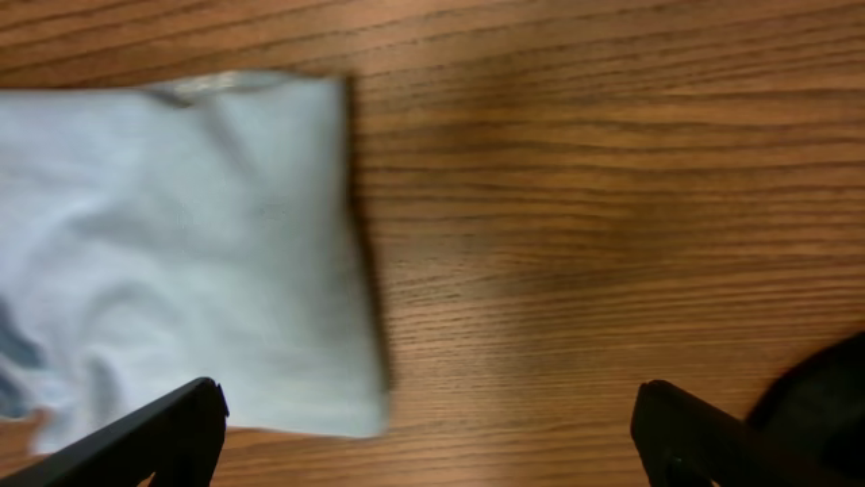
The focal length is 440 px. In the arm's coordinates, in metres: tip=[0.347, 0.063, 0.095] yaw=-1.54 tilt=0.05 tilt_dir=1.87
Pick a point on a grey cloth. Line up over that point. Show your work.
Grey cloth: at (181, 265)
Spot straight below the gripper: (441, 220)
Error right in the picture: about -0.123 m
Error up in the picture: about -0.026 m
Picture right, in the arm's axes = (cos(yaw), sin(yaw)) = (cos(-1.54), sin(-1.54)) = (0.031, -1.000)
Picture up, in the arm's axes = (-sin(yaw), cos(yaw)) = (1.000, 0.031)
Move = error right * picture right + error up * picture up = -0.123 * (0.031, -1.000) + (-0.026) * (1.000, 0.031) = (-0.030, 0.122) m
Target = tip + move = (0.347, 0.063) + (-0.030, 0.122) = (0.317, 0.185) m
Distance to move = sqrt((-0.030)^2 + 0.122^2) = 0.126 m
Already lined up (within 0.02 m)? 0.126 >= 0.02, so no
